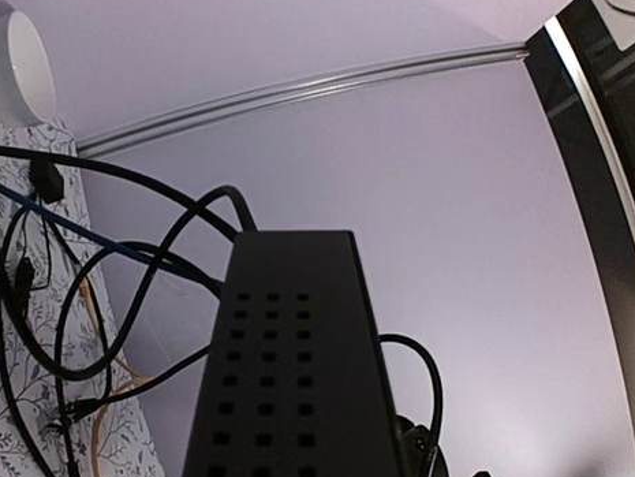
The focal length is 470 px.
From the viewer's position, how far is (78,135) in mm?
717

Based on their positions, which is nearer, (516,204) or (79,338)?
(79,338)

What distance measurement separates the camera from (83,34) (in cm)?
46.9

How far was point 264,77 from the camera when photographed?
76.0 cm

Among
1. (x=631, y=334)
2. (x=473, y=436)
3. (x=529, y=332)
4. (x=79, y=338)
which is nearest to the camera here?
(x=79, y=338)

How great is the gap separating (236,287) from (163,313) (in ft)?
2.31

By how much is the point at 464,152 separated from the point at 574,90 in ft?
6.22

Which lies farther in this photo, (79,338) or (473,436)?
(473,436)

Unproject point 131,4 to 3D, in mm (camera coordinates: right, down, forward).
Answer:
(-208, -267, 454)

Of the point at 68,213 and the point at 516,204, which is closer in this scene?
the point at 68,213

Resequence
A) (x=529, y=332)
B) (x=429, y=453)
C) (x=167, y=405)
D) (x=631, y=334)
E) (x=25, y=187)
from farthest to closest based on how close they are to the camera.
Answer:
(x=631, y=334) > (x=529, y=332) > (x=167, y=405) > (x=25, y=187) > (x=429, y=453)

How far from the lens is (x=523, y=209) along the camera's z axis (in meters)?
0.89

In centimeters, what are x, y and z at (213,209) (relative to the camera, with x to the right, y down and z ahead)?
(-17.7, -4.9, 77.9)

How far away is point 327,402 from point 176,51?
0.63m

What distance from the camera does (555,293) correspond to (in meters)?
0.87

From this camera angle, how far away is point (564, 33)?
6.367 feet

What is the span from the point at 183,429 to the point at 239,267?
0.70 m

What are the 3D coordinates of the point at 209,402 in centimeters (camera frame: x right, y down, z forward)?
(-1.5, 2.3, 6.1)

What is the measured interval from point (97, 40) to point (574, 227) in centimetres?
95.2

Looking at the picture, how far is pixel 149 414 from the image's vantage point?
2.210ft

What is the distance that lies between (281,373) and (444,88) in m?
0.93

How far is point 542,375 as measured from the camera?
838 mm

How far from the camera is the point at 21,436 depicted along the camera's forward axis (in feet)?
0.95
